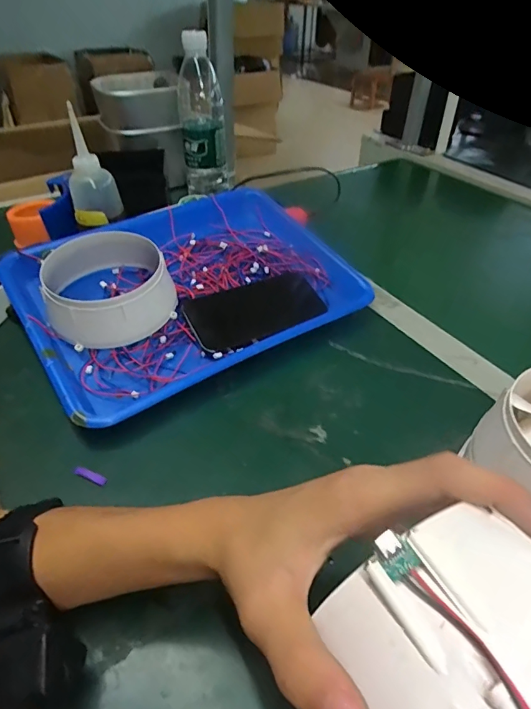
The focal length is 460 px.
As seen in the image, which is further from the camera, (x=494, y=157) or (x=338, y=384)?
(x=494, y=157)

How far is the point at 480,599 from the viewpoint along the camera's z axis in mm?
140

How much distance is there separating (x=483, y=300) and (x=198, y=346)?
0.866 metres

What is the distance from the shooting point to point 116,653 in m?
0.259

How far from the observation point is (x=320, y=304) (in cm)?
51.7

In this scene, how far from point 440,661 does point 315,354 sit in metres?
0.326

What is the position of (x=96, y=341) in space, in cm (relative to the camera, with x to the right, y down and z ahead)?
(-15.7, -1.2, 42.4)

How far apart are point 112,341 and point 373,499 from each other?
311 mm

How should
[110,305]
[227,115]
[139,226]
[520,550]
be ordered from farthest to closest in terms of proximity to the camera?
[227,115] > [139,226] > [110,305] > [520,550]

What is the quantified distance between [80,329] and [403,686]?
367 millimetres

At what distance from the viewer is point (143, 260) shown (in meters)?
0.515

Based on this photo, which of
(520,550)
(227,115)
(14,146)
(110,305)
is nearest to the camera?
(520,550)

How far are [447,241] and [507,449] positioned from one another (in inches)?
34.58

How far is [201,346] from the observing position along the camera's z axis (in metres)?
0.441

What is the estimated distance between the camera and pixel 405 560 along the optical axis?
155 mm

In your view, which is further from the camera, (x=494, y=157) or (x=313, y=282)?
(x=494, y=157)

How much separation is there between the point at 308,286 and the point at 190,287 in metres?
0.133

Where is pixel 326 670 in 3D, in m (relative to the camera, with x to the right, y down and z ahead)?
(0.019, 0.100, 0.144)

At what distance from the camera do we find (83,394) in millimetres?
397

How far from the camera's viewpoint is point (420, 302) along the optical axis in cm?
113.2

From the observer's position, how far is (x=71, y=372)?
402mm

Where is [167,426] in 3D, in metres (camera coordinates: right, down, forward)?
(-0.083, 0.061, 0.385)

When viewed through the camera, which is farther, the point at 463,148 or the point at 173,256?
the point at 463,148
